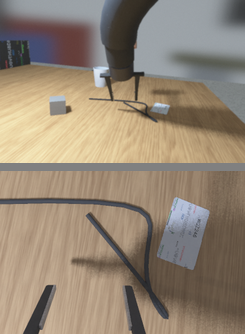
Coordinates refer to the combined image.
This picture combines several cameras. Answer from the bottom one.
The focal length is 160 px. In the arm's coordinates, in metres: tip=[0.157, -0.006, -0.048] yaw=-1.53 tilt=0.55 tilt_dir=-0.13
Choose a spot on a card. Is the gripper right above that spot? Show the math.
Card: pixel (183, 233)
Going straight down, the gripper lands at: (88, 278)
Offset right in the image ≈ 0.125 m
Offset up in the image ≈ 0.057 m
Image right, in the arm's axes = (cos(yaw), sin(yaw)) = (cos(-1.53), sin(-1.53)) = (0.041, -0.999)
Image up, in the arm's axes = (-sin(yaw), cos(yaw)) = (0.999, 0.041)
Move = offset right × image right + offset up × image up = 0.125 × (0.041, -0.999) + 0.057 × (0.999, 0.041) = (0.062, -0.123) m
Target = tip + move = (0.157, -0.006) + (0.062, -0.123) = (0.219, -0.129) m
Distance to move = √(0.062² + (-0.123)²) = 0.138 m
Lined up (within 0.02 m)? 0.138 ≥ 0.02, so no
